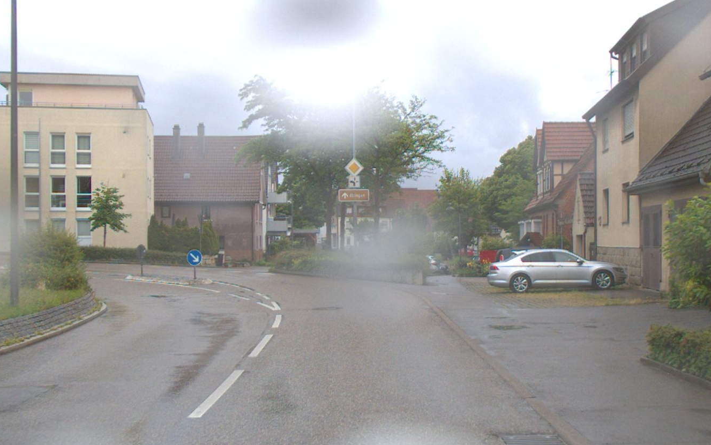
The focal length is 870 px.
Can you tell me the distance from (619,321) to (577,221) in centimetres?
2735

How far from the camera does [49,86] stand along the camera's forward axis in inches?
2332

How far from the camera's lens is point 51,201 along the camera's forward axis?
5813 centimetres

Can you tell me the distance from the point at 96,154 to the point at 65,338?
45751mm

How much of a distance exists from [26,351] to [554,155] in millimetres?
44085

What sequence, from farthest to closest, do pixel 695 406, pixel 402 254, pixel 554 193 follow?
pixel 554 193, pixel 402 254, pixel 695 406

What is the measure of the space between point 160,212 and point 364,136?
35.5m

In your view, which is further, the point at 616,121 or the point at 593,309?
the point at 616,121

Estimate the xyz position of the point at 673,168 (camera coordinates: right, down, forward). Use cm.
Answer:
(915, -148, 2483)

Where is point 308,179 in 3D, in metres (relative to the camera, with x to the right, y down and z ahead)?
(-2.47, -2.17, 46.05)

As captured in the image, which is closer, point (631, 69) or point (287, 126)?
point (631, 69)

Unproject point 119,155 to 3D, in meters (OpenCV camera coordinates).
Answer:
(-15.99, -4.35, 58.94)

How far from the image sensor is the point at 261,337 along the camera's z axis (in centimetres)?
1491

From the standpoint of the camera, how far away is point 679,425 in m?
7.23

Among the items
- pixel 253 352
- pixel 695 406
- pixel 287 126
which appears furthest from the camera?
pixel 287 126

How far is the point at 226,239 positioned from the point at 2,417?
6461cm

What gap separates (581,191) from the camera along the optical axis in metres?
41.7

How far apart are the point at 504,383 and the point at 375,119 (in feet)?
98.0

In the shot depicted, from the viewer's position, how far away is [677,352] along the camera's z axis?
1014 centimetres

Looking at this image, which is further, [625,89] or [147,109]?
[147,109]

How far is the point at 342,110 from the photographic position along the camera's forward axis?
39.6m

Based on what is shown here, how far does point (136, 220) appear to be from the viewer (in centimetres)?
5905

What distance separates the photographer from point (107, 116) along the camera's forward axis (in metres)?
58.9
